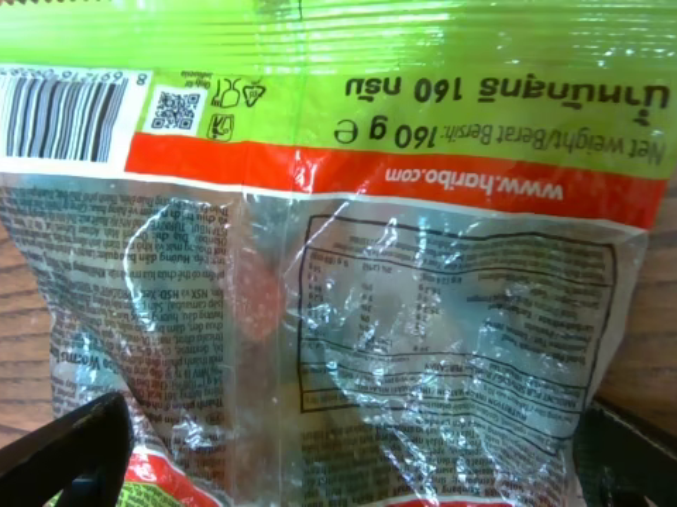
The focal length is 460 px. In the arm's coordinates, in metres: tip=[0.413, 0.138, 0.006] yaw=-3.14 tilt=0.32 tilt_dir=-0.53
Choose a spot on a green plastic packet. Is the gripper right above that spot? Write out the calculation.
Green plastic packet: at (330, 188)
Where the gripper would land: (348, 419)
Error right in the image ≈ -0.003 m
Error up in the image ≈ 0.048 m
Image right, in the arm's axes = (cos(yaw), sin(yaw)) = (cos(-3.14), sin(-3.14)) = (-1.000, -0.002)
Image up, in the arm's axes = (-sin(yaw), cos(yaw)) = (0.002, -1.000)
Move = error right × image right + error up × image up = -0.003 × (-1.000, -0.002) + 0.048 × (0.002, -1.000) = (0.003, -0.048) m
Target = tip + move = (0.413, 0.138) + (0.003, -0.048) = (0.416, 0.090) m
Length of the move = √(0.003² + (-0.048)²) = 0.048 m
Lined up (within 0.02 m)? 0.048 ≥ 0.02, so no
